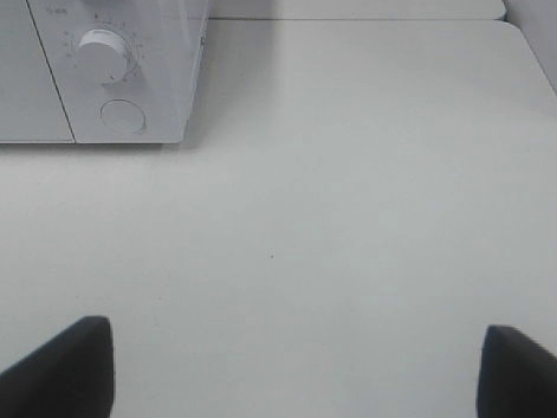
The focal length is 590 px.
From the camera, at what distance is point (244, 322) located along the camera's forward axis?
0.405 m

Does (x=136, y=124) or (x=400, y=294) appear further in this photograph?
(x=136, y=124)

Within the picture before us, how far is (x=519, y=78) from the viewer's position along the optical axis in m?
0.594

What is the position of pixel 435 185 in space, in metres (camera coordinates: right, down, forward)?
(0.132, -0.020, 0.493)

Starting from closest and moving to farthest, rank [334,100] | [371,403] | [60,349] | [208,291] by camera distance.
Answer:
[60,349] < [371,403] < [208,291] < [334,100]

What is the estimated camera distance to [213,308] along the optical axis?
414 mm

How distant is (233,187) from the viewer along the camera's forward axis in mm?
497

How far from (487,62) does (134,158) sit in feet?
1.226

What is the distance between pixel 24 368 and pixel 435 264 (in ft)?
1.219

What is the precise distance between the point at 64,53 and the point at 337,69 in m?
0.276

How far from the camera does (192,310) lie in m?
0.413

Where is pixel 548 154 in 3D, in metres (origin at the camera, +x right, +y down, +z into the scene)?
(0.238, -0.048, 0.516)

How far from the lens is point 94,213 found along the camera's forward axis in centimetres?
48.0

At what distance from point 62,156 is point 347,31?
13.27 inches

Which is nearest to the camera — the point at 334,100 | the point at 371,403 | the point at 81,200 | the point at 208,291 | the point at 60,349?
the point at 60,349

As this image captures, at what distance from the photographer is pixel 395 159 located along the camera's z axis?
516 mm

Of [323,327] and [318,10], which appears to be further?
[318,10]

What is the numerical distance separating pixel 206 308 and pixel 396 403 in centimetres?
14.2

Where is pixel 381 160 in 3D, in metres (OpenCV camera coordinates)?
(0.091, -0.043, 0.516)

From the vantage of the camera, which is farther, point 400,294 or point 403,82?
point 403,82

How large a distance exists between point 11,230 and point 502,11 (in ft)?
1.879

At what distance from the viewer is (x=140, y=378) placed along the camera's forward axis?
37.9cm

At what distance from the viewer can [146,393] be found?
37.2 cm
